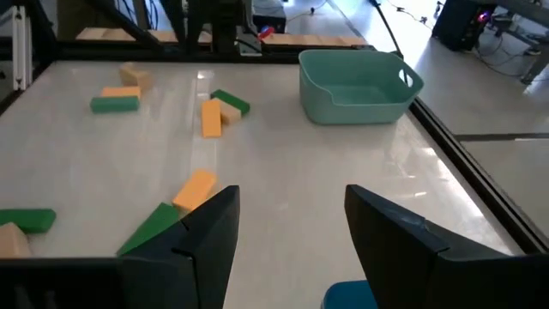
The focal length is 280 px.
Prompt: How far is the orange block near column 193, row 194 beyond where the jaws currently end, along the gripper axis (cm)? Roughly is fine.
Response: around 21 cm

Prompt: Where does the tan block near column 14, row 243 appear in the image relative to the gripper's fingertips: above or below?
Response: below

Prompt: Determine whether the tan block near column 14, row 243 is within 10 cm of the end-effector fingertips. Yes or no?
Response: no

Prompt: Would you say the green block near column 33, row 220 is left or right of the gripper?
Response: left

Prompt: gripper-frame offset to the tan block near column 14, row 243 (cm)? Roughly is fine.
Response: left: 26 cm, down: 12 cm, forward: 12 cm

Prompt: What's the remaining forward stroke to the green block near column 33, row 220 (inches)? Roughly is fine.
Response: around 6 in

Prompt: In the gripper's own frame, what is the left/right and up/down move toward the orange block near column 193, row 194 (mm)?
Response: left: 108 mm, down: 113 mm

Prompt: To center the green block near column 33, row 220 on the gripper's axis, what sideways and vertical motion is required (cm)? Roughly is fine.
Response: left: 27 cm, down: 12 cm

